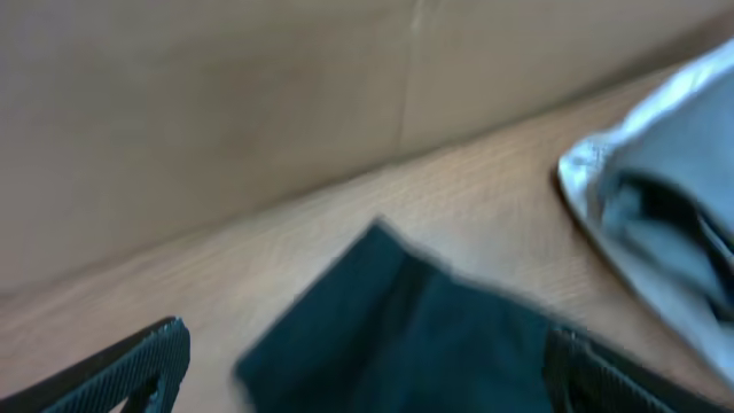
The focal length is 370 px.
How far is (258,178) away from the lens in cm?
27.9

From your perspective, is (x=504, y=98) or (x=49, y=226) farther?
(x=504, y=98)

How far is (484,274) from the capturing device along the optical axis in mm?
294

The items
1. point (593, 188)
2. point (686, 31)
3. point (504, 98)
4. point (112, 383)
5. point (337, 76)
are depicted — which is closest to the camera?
point (112, 383)

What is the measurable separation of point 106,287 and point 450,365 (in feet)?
0.882

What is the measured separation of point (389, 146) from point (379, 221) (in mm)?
64

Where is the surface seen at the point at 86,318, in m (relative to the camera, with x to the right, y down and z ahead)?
(-0.212, 0.083, 0.278)

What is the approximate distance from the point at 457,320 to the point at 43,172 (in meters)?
0.272

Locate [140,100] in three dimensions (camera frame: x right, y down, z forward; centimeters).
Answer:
(-11.2, -5.3, 18.2)

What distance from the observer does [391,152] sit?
325 mm

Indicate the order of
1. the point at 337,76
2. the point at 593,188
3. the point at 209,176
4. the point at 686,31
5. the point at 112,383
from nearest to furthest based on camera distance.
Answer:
the point at 112,383 → the point at 337,76 → the point at 209,176 → the point at 593,188 → the point at 686,31

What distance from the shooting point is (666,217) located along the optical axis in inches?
9.34

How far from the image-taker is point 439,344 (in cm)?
26.9

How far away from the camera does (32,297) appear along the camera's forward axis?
285 millimetres

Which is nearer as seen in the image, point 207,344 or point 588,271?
point 207,344

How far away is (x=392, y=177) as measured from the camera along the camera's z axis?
332 millimetres

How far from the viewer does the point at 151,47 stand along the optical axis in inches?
6.37

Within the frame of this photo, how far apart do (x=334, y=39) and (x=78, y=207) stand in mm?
188

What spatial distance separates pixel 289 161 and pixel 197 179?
0.065 meters

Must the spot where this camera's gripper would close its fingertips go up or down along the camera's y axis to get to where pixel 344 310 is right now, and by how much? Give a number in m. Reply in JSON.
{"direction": "down", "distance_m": 0.043}

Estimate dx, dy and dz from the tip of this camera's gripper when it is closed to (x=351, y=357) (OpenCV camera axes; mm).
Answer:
(-11, 73, 171)

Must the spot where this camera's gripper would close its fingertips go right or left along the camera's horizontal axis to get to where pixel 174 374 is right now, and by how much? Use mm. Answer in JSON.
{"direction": "left", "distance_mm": 46}

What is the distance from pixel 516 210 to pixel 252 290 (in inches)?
8.93

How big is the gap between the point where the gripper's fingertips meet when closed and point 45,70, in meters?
0.170

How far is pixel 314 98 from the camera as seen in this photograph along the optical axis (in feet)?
0.755

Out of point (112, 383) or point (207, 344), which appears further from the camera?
point (207, 344)

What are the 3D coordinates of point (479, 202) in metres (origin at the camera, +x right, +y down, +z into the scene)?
(0.096, -0.005, 0.321)
